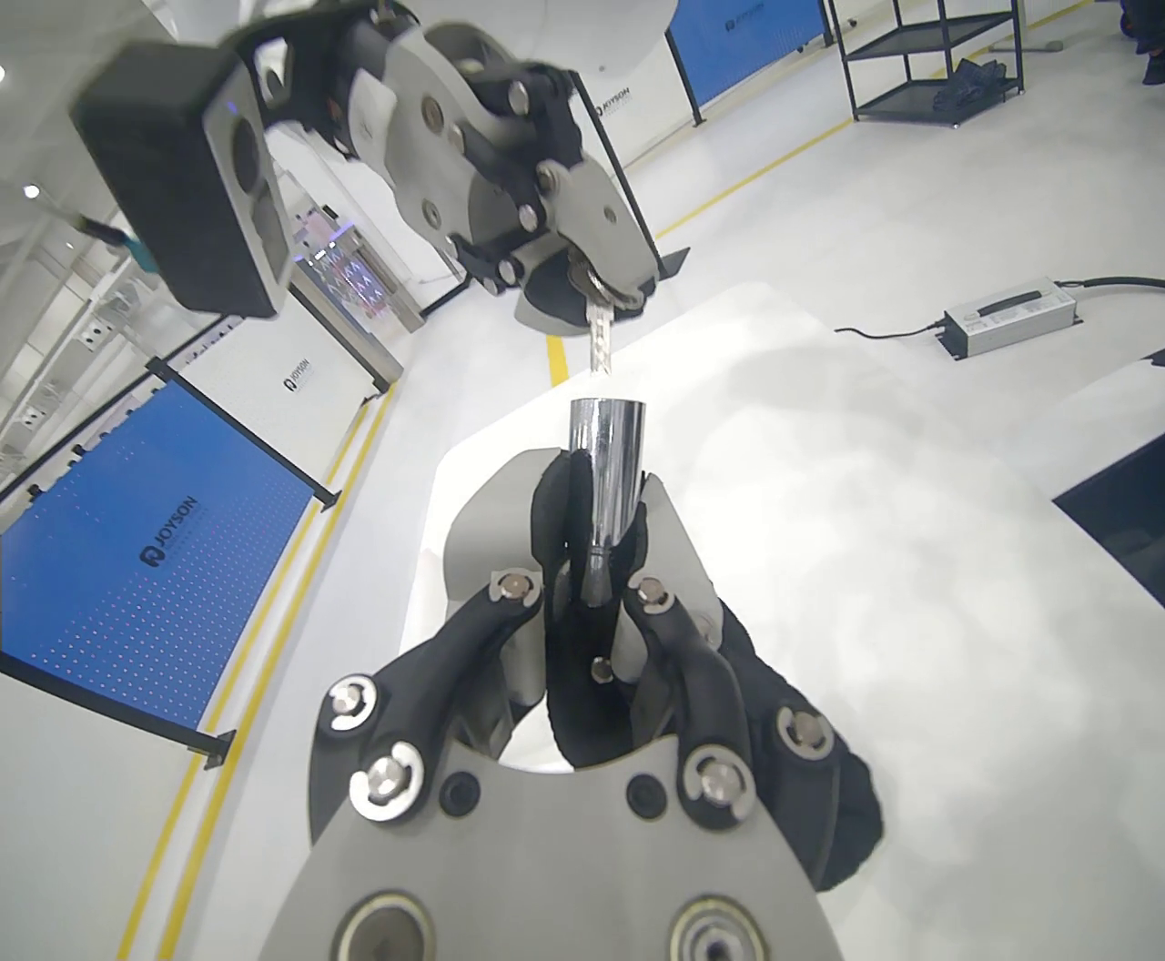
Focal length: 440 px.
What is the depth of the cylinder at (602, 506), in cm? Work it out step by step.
Actual span ≈ 5.2 cm
Edge pixels: (598, 606), (608, 398)
Span in the image = √((608 − 598)² + (606 − 398)²) = 208 px
Depth = focal length × actual span / span in the image = 440 × 5.2 / 208 = 11.0 cm
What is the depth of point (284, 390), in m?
2.857
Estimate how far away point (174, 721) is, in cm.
160.4
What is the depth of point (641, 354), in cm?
66.0
